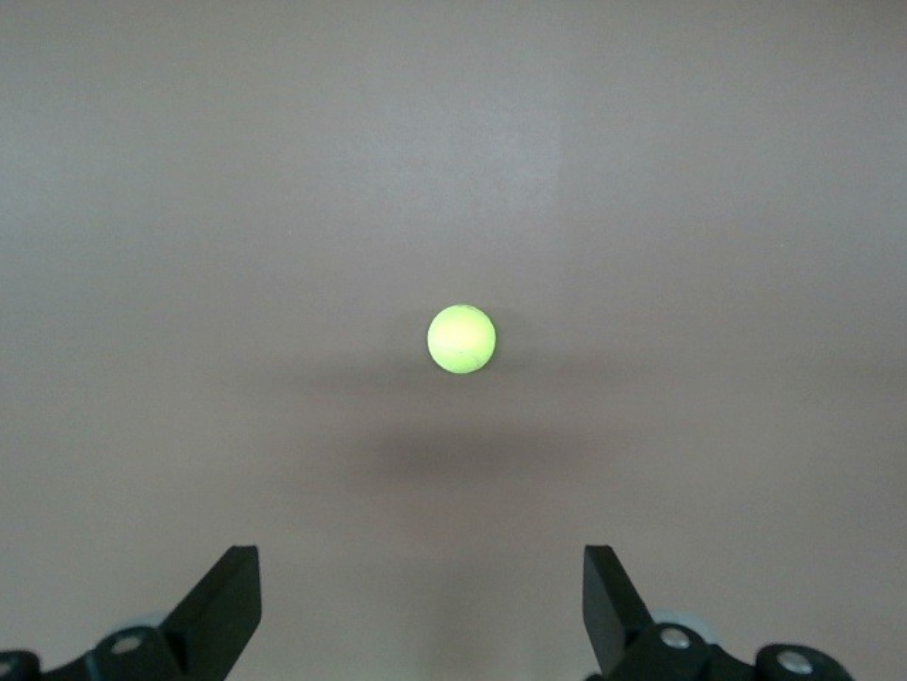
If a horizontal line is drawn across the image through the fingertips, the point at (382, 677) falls below it.
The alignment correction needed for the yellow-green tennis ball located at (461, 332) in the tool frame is 1.3cm right and 4.4cm up.
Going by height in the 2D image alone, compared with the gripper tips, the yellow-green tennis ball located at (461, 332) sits higher.
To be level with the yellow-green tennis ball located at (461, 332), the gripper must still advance 35.4cm.
